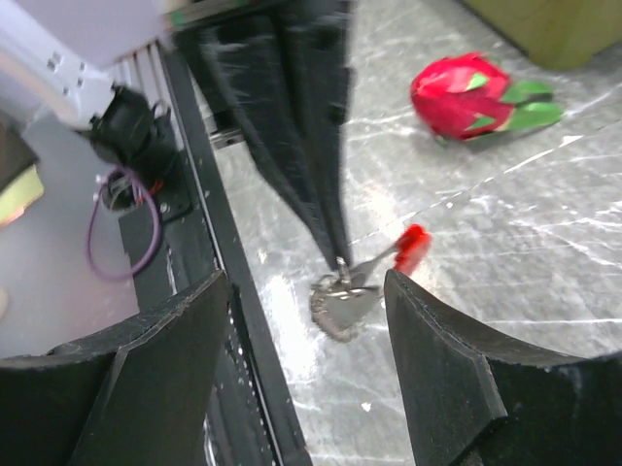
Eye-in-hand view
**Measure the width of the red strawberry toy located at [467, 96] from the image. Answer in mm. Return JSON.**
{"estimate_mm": 89}

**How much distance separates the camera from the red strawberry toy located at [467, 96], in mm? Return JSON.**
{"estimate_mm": 410}

